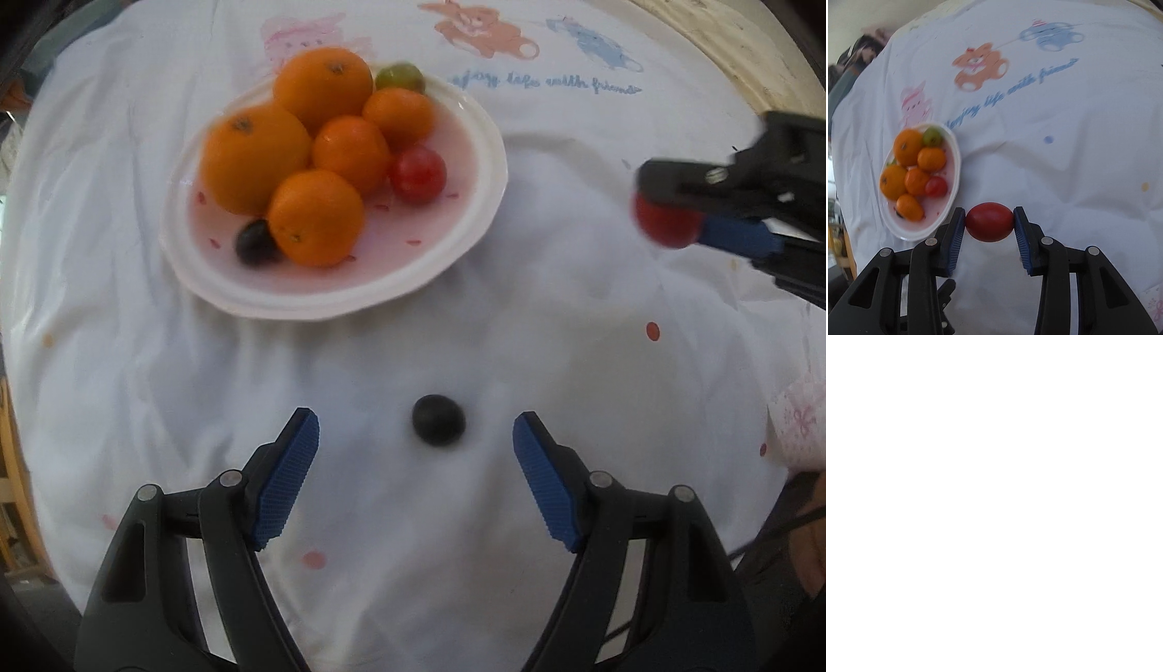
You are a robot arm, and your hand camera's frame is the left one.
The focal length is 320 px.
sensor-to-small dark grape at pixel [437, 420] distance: 0.13 metres
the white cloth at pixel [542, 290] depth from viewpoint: 0.15 metres
